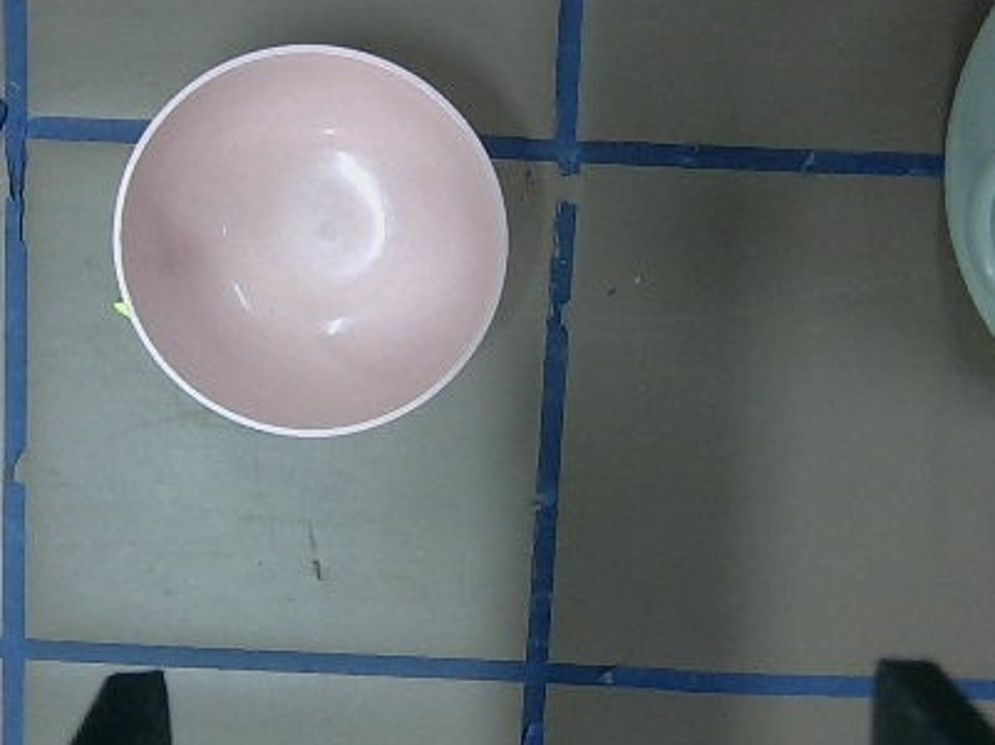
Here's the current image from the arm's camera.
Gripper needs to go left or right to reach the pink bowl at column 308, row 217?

left

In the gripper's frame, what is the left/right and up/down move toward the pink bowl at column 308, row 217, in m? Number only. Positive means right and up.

-0.062, 0.051

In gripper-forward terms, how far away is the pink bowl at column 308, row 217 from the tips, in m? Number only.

0.342

